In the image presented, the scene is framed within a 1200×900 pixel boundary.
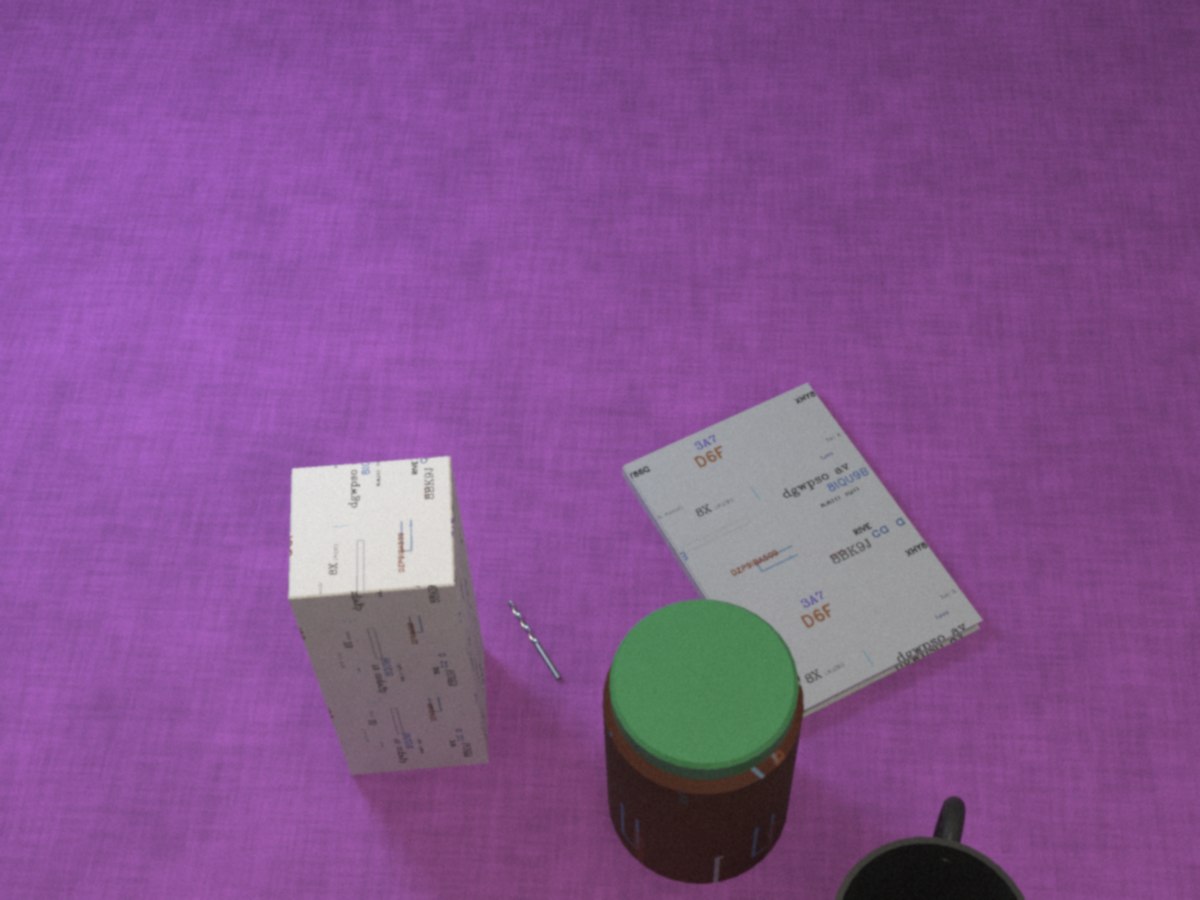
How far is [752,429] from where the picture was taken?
985 millimetres

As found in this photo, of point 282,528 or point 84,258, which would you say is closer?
point 282,528

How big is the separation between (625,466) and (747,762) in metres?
0.268

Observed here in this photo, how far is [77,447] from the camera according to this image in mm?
1002

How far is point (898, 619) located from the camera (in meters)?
0.914

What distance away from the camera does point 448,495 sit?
2.488 feet

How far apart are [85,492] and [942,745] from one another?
49.3 cm

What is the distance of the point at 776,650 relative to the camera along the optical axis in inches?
30.14

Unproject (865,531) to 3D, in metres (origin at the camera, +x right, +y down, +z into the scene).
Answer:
(0.144, 0.044, 0.945)

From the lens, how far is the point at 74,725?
0.903 m

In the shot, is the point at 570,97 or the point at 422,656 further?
the point at 570,97

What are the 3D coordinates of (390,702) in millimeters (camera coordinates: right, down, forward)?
(-99, 119, 819)

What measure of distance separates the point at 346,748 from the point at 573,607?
0.149 meters

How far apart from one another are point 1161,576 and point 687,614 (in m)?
0.307

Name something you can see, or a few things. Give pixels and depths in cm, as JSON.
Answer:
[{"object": "mug", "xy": [930, 867], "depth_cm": 77.5}, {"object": "book", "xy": [803, 543], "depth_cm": 94.2}]

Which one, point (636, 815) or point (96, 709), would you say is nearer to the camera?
point (636, 815)

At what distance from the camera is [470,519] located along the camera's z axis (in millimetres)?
968

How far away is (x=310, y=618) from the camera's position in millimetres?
747
